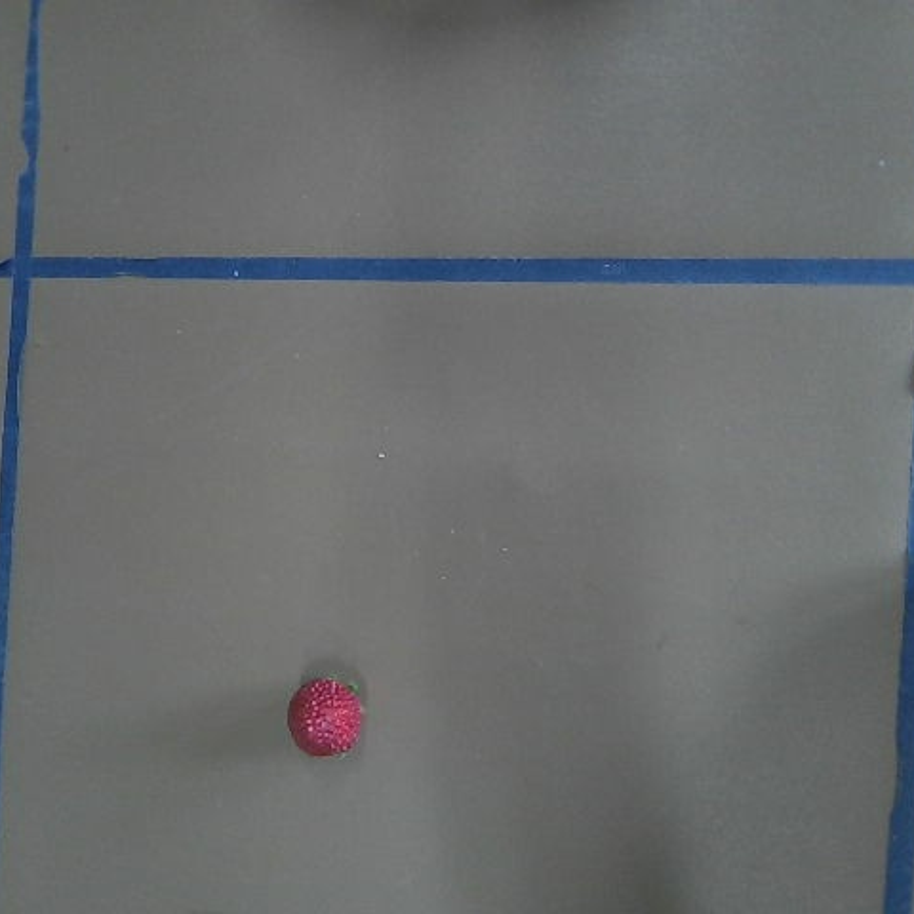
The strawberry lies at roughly 36.6cm from the camera.
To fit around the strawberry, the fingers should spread 3.0cm.
